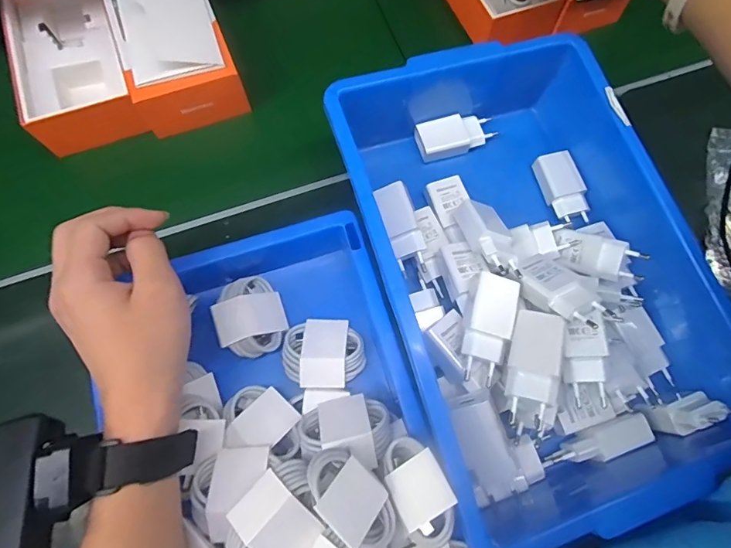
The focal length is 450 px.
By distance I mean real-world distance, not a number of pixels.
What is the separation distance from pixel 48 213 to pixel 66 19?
20.6 centimetres

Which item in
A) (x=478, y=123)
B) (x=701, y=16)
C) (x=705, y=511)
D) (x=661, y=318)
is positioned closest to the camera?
(x=705, y=511)

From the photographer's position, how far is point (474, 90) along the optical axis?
436 mm

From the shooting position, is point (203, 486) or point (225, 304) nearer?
point (203, 486)

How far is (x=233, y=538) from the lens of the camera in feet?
0.950

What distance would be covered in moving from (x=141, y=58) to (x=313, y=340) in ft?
0.994

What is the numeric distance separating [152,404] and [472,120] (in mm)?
363

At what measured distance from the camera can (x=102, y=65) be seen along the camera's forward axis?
45.5 cm

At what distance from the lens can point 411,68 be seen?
14.51 inches

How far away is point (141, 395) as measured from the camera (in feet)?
0.908

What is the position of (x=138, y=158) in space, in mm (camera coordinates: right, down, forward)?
(-254, -133, 518)

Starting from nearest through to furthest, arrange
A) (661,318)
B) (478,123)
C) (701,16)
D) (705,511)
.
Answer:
(705,511), (701,16), (661,318), (478,123)

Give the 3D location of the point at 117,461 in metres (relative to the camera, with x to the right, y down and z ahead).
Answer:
(-0.135, 0.102, 0.266)

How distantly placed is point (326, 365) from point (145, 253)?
0.156 m

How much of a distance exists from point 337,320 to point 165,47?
0.968 feet

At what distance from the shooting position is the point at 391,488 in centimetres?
30.2

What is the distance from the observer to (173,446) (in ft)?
0.953

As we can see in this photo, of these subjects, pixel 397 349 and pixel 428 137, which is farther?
pixel 428 137

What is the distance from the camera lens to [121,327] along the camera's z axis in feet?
0.888

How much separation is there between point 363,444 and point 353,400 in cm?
3.6

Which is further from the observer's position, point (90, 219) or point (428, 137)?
point (428, 137)

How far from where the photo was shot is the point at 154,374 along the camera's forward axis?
27.9cm

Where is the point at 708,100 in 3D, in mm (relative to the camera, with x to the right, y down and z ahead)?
(353, -178, 419)
